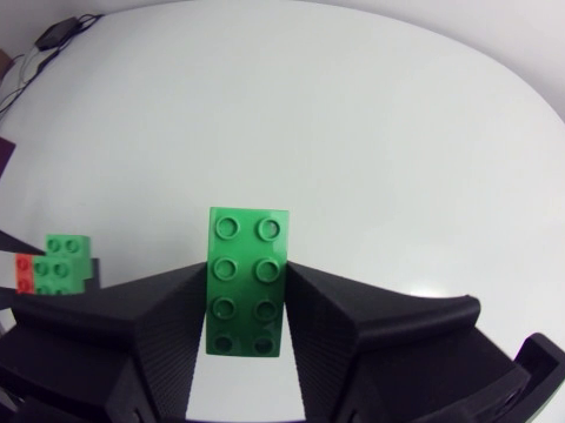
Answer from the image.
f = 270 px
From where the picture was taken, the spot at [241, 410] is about 223mm away.
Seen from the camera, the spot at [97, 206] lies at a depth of 316mm.
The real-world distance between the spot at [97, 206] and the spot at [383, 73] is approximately 468mm.
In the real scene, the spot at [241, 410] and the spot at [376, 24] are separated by 630mm, point to point.
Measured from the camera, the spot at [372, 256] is 268mm away.
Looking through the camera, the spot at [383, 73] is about 350mm away.
